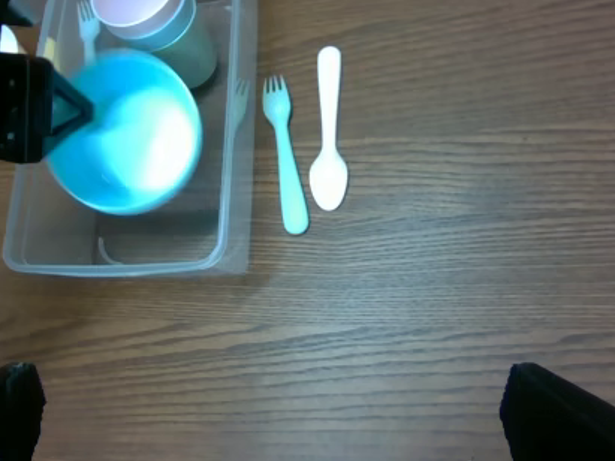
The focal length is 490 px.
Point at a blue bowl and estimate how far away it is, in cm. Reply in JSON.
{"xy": [124, 160], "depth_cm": 39.8}
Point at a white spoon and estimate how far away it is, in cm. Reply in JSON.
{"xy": [326, 171], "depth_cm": 42.6}
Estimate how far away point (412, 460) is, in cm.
35.1
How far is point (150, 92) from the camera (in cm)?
39.6
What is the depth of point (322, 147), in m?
0.44
